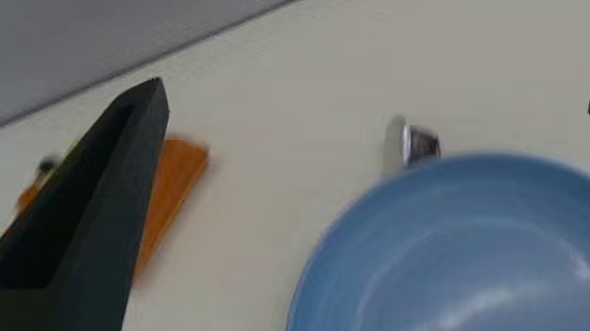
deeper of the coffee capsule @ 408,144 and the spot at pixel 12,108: The spot at pixel 12,108.
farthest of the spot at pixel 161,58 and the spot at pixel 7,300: The spot at pixel 161,58.
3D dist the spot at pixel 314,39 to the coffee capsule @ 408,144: 97 mm.
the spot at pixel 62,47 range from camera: 370 mm.
